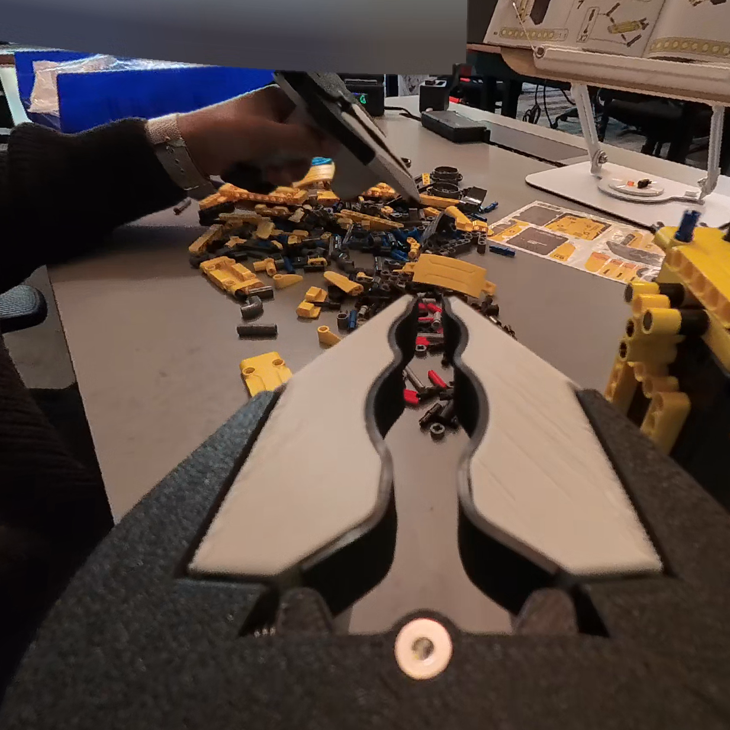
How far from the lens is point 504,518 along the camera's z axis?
70 millimetres

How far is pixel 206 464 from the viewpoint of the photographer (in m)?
0.085

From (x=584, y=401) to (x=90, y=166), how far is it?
0.425 meters

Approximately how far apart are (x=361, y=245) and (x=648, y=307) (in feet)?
1.023

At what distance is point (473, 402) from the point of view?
0.099 metres

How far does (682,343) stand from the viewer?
132 millimetres

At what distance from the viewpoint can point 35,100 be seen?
0.590 meters

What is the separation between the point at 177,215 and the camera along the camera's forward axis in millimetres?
494

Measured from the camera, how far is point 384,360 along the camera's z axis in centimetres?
10.6

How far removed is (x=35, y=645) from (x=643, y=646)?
0.234ft

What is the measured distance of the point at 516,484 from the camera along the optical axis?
7.4 centimetres

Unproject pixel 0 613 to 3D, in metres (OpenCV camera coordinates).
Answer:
(-0.136, 0.096, 0.213)

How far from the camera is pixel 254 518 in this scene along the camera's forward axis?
0.075 meters

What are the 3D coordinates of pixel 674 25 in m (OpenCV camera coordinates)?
(0.264, -0.288, 0.357)

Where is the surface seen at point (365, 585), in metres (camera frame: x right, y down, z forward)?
(0.001, 0.034, 0.075)
